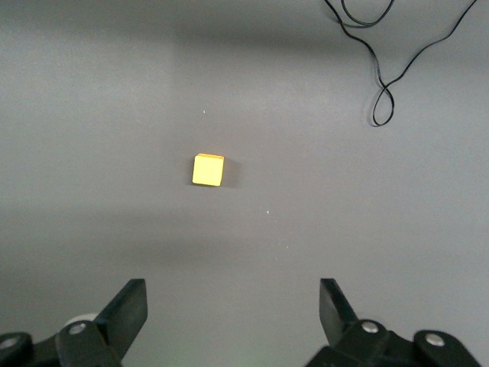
Do you know how wide the block is (meters)? Number only.
0.051
